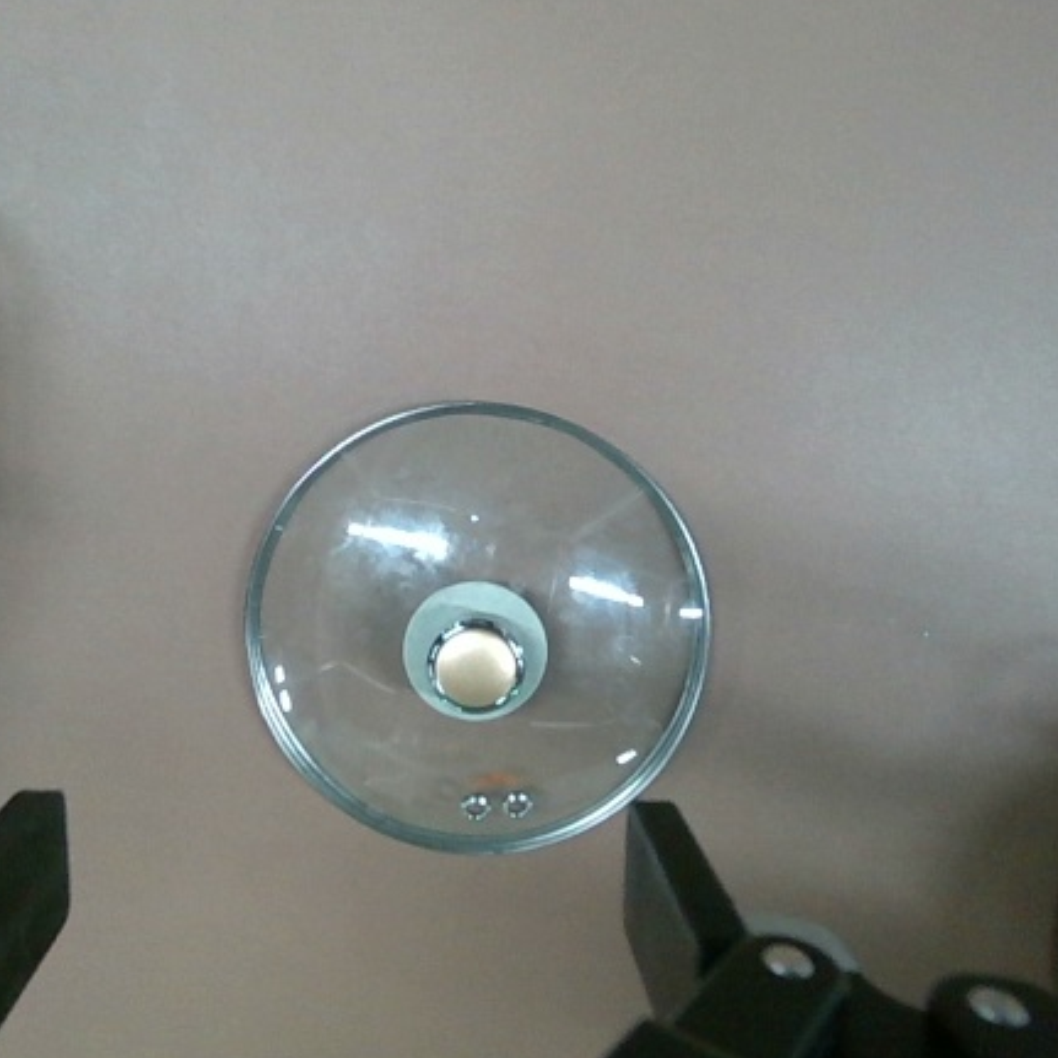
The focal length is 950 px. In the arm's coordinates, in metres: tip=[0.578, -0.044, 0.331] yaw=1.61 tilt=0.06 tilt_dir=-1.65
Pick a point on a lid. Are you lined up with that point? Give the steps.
Lid: at (479, 610)
Spot straight below the gripper: (427, 559)
Gap right in the picture ≈ 0.026 m
Gap up in the picture ≈ -0.019 m
Picture right, in the arm's axes = (cos(yaw), sin(yaw)) = (cos(1.61), sin(1.61)) = (-0.039, 0.999)
Picture up, in the arm's axes = (-sin(yaw), cos(yaw)) = (-0.999, -0.039)
Move = gap right × picture right + gap up × picture up = 0.026 × (-0.039, 0.999) + (-0.019) × (-0.999, -0.039) = (0.018, 0.027) m
Target = tip + move = (0.578, -0.044) + (0.018, 0.027) = (0.596, -0.017) m
Length of the move = √(0.018² + 0.027²) = 0.032 m
Lined up (within 0.02 m)? 0.032 ≥ 0.02, so no
